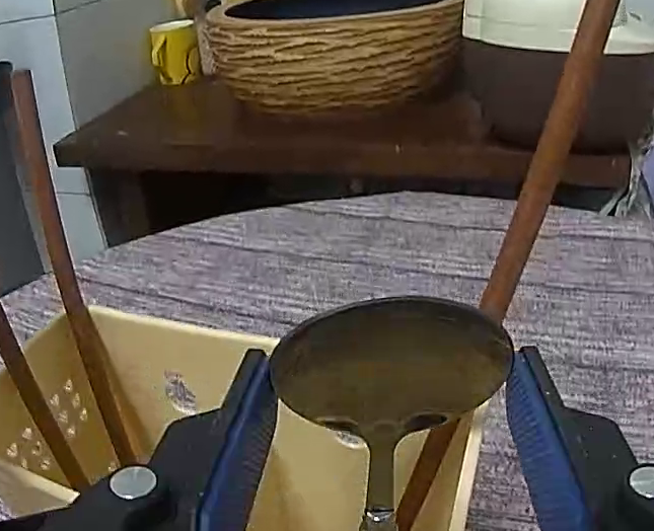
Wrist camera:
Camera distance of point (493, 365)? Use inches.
4.6 inches
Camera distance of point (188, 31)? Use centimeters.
103.1 centimeters
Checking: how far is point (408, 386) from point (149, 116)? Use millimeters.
880 millimeters
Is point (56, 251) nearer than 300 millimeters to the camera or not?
Yes
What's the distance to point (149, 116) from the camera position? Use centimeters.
91.1 centimeters
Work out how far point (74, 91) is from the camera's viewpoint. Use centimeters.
89.1 centimeters
